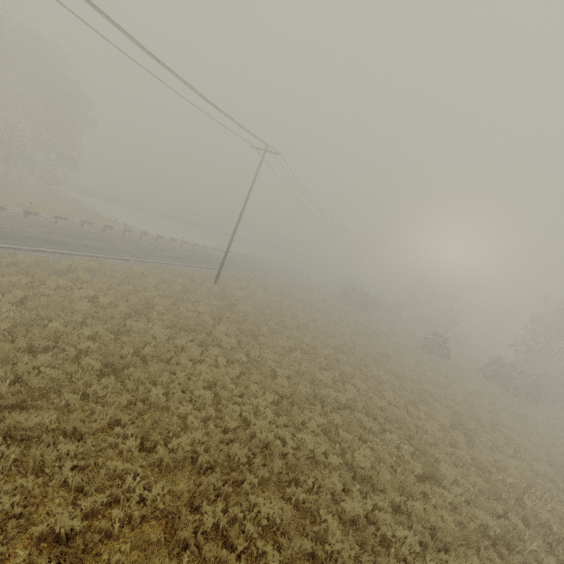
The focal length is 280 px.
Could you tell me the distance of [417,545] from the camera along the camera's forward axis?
689cm

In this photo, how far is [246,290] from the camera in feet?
88.7

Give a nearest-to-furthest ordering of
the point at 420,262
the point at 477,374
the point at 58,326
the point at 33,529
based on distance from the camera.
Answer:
the point at 33,529 < the point at 58,326 < the point at 477,374 < the point at 420,262

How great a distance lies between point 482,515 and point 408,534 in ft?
12.3

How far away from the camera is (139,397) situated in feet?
27.4

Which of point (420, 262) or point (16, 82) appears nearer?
point (16, 82)

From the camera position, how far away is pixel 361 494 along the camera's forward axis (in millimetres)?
8414

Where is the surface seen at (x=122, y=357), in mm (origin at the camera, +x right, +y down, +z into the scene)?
(-5746, 2722, 10188)

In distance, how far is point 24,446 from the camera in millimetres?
6082

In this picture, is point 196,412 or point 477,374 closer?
point 196,412

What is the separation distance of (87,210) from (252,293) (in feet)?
82.6

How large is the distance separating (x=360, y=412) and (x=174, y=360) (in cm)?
791

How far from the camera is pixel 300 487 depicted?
779 centimetres

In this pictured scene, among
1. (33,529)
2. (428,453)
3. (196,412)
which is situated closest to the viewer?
(33,529)

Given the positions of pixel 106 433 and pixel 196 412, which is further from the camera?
pixel 196 412

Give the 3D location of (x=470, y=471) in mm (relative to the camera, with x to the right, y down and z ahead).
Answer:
(7537, 7572, 11297)

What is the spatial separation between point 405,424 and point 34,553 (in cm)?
1314

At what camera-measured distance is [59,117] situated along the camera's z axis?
31703 mm

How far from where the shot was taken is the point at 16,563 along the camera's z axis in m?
4.41

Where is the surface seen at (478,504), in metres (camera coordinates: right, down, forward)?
(6.61, 7.47, 9.47)

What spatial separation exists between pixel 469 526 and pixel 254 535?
6.59m
